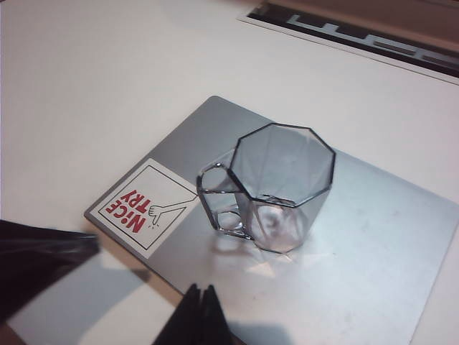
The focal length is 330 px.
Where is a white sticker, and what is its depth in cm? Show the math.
Location: (148, 205)
Endpoints: (118, 236), (175, 173)
Size in pixels = √((175 - 118)² + (236 - 173)²) = 85 px
True size ≈ 9.1 cm
Distance from the camera = focal length · true size / size in pixels = 330 · 9.1 / 85 = 35.3 cm
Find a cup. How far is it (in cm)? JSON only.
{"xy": [263, 192], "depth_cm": 34.9}
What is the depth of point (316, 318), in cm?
27.7
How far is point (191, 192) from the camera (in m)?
0.359
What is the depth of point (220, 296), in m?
0.294
